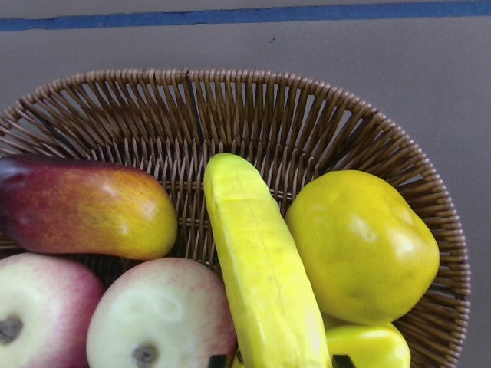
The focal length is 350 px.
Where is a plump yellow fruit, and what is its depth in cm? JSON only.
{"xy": [277, 317], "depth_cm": 13.9}
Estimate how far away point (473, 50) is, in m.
0.222
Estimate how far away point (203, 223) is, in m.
0.239
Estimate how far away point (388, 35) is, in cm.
23.1
